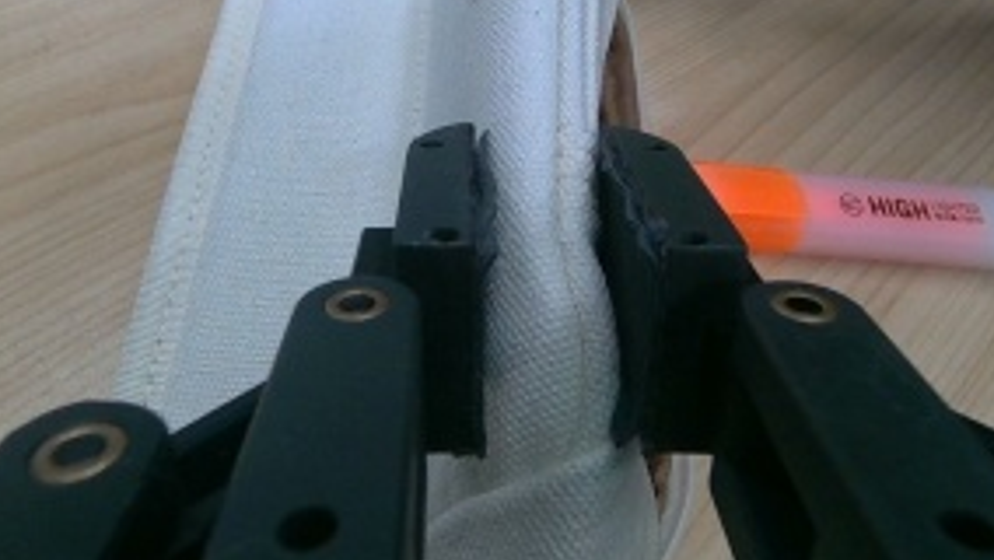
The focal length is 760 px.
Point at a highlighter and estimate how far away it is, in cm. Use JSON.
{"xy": [869, 218], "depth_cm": 21.6}
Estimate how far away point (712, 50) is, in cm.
25.8
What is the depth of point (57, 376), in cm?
16.4
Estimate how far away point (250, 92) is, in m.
0.20
